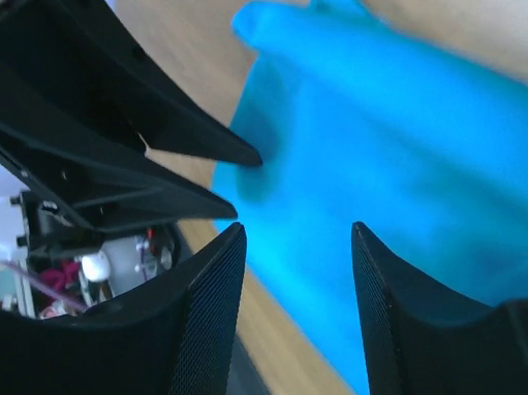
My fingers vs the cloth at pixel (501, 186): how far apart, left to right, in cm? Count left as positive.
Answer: -7.3
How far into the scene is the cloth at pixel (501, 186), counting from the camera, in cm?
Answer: 14.3
